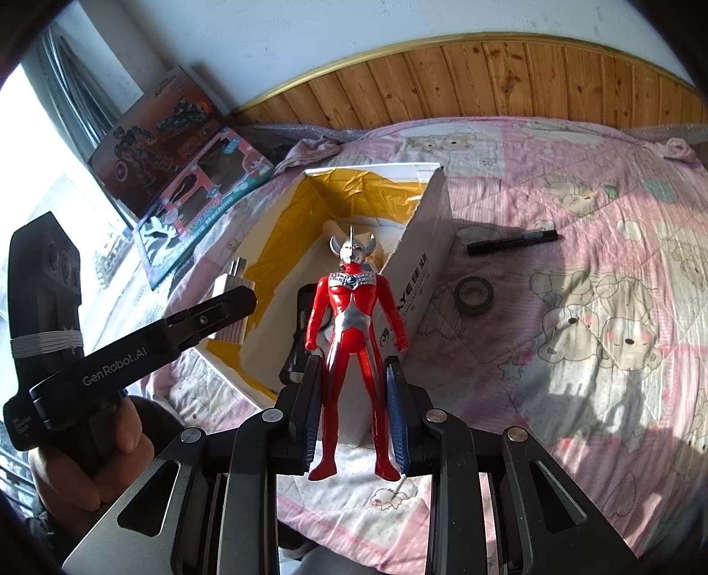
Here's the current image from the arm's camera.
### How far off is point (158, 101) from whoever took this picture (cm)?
53.5 centimetres.

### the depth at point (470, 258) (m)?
0.331 metres.

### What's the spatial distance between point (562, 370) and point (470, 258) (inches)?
7.3 inches.

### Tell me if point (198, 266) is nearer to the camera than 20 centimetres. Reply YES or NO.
NO.

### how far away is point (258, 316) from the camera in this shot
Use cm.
39.1 centimetres.

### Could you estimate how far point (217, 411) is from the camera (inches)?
13.9 inches.

